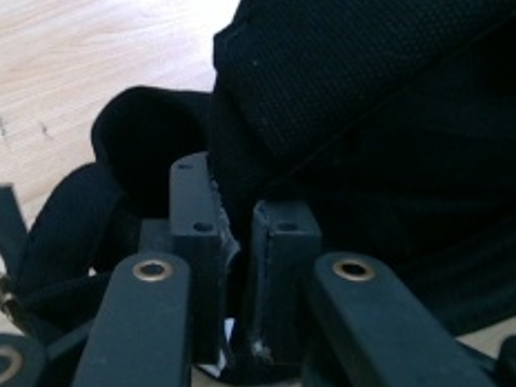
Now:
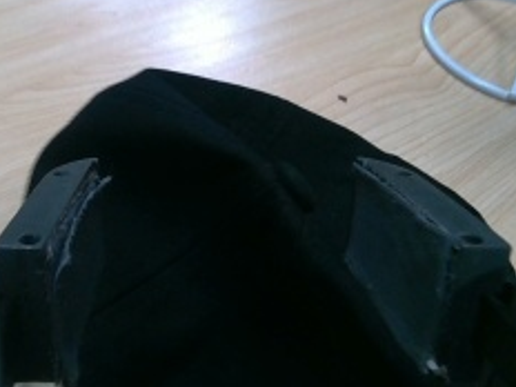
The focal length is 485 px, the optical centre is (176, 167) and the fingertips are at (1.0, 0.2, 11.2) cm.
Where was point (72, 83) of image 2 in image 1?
[141, 24]
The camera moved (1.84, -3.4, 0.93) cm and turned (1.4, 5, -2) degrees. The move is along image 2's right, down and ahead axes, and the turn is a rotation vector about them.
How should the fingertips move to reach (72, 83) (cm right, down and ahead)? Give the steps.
Match in image 1: (141, 24)
Lens distortion: small
Without the rotation = (141, 24) rotated by (-1.4, -5, 2) degrees = (103, 34)
Shift in y = 34 - 83 = -49 px
Pixels from centre = 34 - 167 = -133 px
Depth = (focal length * move down - pixels from centre * move ahead) / shift = (485 * (-3.4) - (-133) * 0.93) / (-49) = (-1649 - (-123.69)) / (-49) = -1525.31 / (-49) = 31.1 cm
Right of the camera = (x - centre x) * depth / focal length = (72 - 176) * 31.1 / 485 = -6.7 cm
Down from the camera = (y - centre y) * depth / focal length = (83 - 167) * 31.1 / 485 = -5.4 cm
From the fingertips = (right, down, depth) - fingertips = (-6.7, -5.4, 31.1) - (1.0, 0.2, 11.2) = (-7.7, -5.6, 19.9) cm
Between the fingers? no
